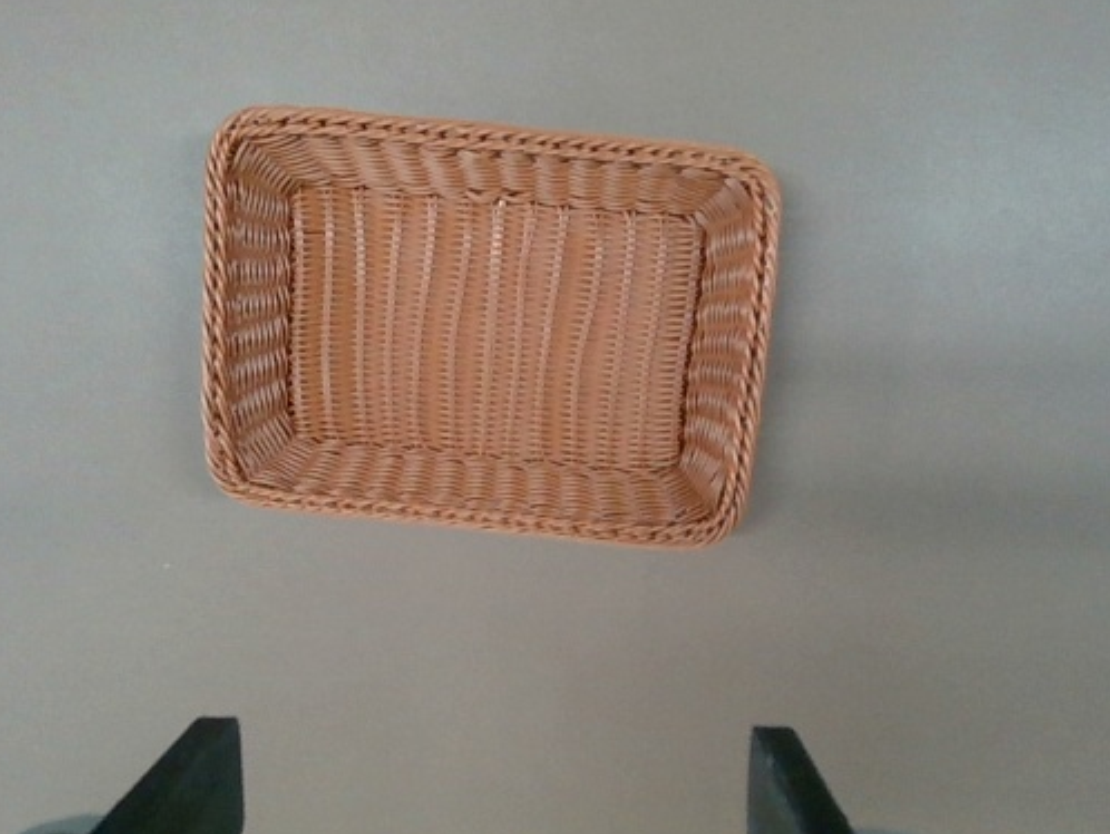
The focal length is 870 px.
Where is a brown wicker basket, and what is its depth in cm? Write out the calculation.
Position in the image: (491, 326)
Opposite edges: (205, 299), (764, 354)
Apparent size = √((764 - 205)² + (354 - 299)²) = 562 px
Physical size ≈ 34.3 cm
Distance = focal length × physical size / apparent size = 870 × 34.3 / 562 = 53.1 cm
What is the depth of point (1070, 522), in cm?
60.5
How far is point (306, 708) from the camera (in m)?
0.644
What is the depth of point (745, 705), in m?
0.635
